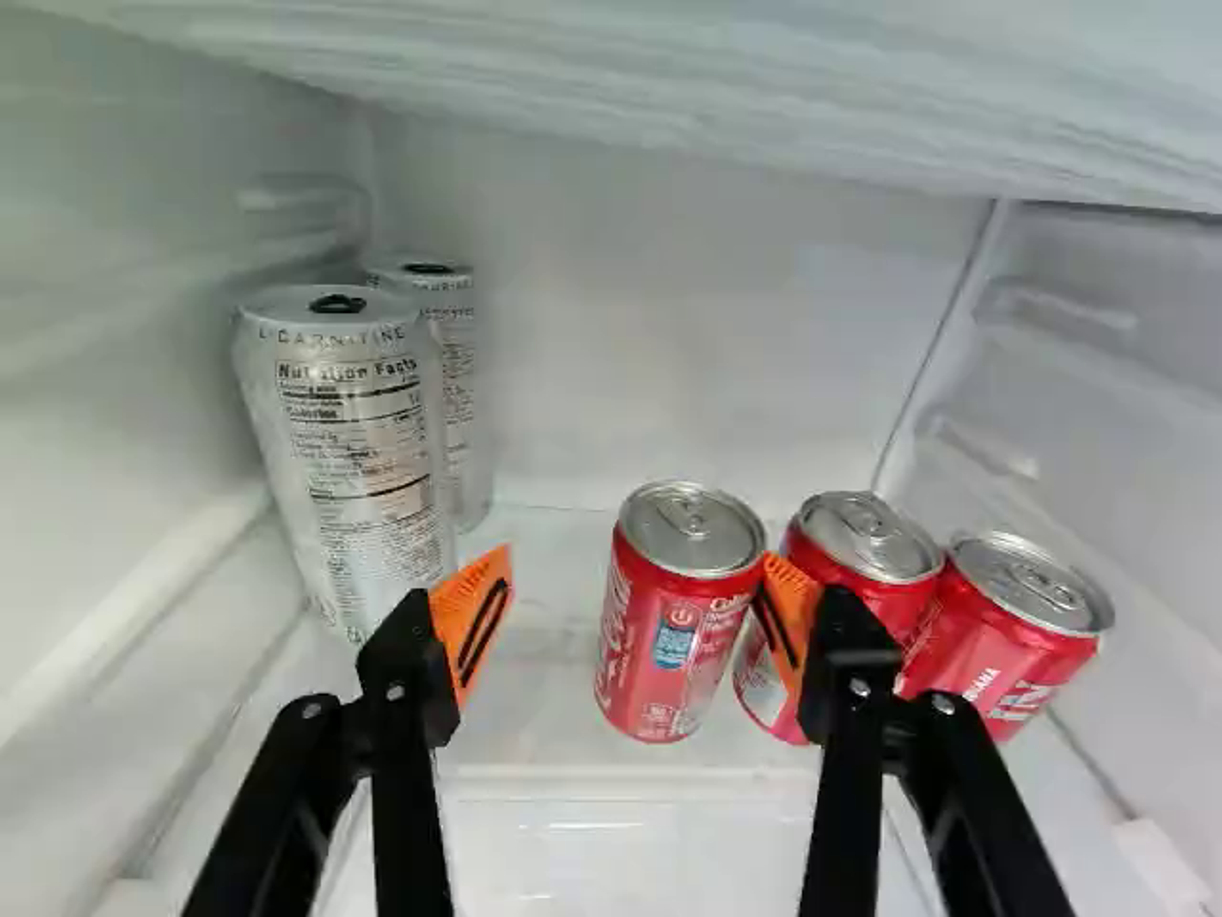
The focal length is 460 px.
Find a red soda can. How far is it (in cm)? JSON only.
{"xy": [684, 543], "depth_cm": 15.8}
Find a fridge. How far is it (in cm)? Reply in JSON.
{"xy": [795, 249], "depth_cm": 27.2}
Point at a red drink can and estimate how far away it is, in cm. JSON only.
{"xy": [846, 539], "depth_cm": 16.8}
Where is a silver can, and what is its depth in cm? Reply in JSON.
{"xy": [337, 367], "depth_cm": 14.9}
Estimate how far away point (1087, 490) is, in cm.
22.5
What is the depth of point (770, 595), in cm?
15.5
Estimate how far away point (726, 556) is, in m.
0.154
